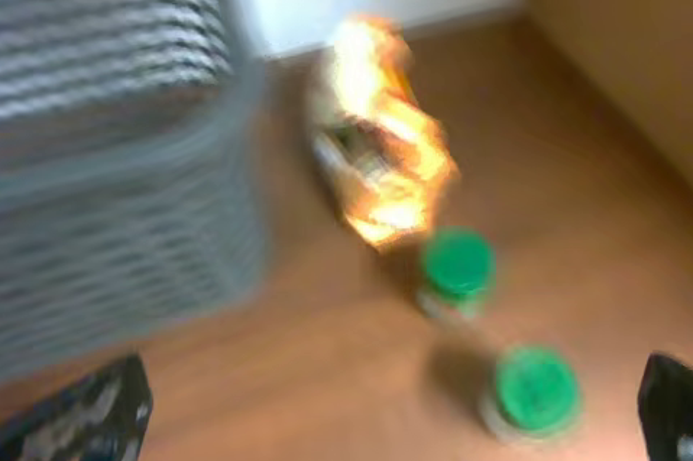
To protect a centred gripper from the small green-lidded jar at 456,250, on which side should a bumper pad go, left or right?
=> right
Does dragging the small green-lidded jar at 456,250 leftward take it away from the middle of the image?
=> no
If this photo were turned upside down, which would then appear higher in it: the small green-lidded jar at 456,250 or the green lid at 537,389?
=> the green lid
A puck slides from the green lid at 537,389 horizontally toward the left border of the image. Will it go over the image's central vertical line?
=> yes
